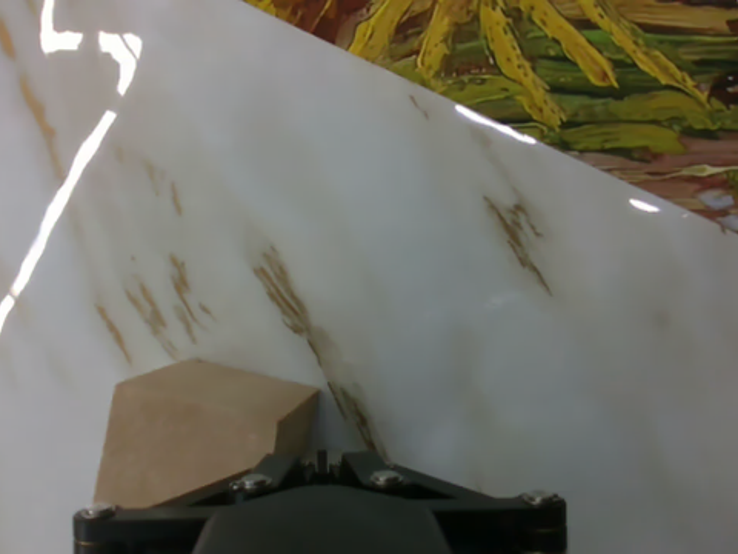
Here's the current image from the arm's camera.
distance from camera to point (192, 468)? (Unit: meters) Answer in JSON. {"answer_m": 0.223}
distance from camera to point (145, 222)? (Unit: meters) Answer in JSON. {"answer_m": 0.293}
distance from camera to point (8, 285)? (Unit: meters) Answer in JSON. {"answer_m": 0.302}
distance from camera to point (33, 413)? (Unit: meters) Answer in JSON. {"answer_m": 0.301}
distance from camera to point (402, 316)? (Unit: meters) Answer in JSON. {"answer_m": 0.278}
